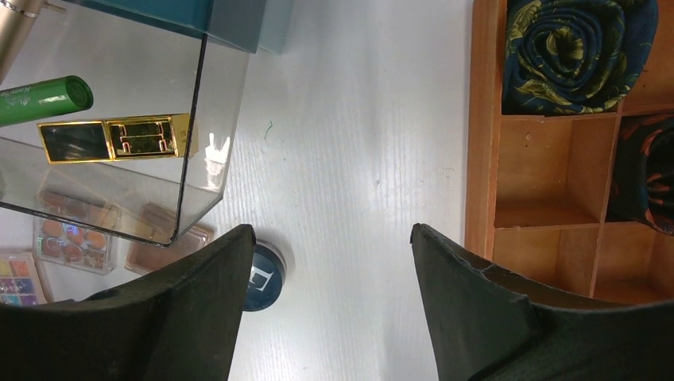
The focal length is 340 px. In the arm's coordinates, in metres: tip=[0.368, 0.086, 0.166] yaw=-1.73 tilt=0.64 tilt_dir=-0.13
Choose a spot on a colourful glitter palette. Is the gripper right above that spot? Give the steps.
Colourful glitter palette: pixel (21, 294)
Going straight down, the gripper lands at: (337, 166)
Gap right in the picture: about -0.314 m
Gap up in the picture: about -0.130 m
Picture right, in the arm's axes = (cos(yaw), sin(yaw)) = (cos(-1.73), sin(-1.73)) = (-0.159, -0.987)
Picture up, in the arm's axes = (-sin(yaw), cos(yaw)) = (0.987, -0.159)
Move = gap right * picture right + gap up * picture up = -0.314 * (-0.159, -0.987) + (-0.130) * (0.987, -0.159) = (-0.078, 0.331) m
Goal = tip + move = (0.368, 0.086) + (-0.078, 0.331) = (0.290, 0.417) m
Length of the move = sqrt((-0.078)^2 + 0.331^2) = 0.340 m
Lined up (within 0.02 m)? 0.340 >= 0.02, so no
